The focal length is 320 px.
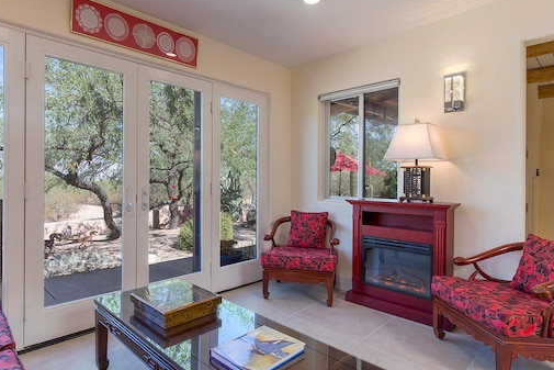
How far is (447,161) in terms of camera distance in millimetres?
3035

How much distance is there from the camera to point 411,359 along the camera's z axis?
2.31 metres

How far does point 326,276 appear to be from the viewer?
3.23 metres

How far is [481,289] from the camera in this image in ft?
7.81

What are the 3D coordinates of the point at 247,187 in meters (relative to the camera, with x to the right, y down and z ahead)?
(-0.36, 0.02, 3.86)

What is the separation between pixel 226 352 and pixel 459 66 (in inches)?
118

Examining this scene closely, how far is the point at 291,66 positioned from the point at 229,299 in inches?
116

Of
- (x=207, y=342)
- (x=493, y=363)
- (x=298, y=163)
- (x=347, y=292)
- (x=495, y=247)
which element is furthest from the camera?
(x=298, y=163)

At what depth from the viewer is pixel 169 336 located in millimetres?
1616

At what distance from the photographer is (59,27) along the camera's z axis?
233 centimetres

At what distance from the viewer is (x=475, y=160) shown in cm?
287

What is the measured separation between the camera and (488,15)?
2.75 metres

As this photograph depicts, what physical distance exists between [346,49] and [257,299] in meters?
2.91

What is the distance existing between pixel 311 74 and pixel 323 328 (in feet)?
9.49

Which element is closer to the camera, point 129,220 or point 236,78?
point 129,220

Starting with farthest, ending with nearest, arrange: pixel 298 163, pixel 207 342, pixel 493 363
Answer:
1. pixel 298 163
2. pixel 493 363
3. pixel 207 342

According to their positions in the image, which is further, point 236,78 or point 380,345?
point 236,78

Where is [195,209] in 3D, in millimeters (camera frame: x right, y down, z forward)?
(-858, 249, 3365)

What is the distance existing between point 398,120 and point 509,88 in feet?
3.03

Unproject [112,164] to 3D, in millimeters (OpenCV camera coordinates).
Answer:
(-1418, -182, 2711)

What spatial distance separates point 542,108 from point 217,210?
16.3 feet

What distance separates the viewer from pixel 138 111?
112 inches

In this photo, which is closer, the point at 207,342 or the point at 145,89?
the point at 207,342
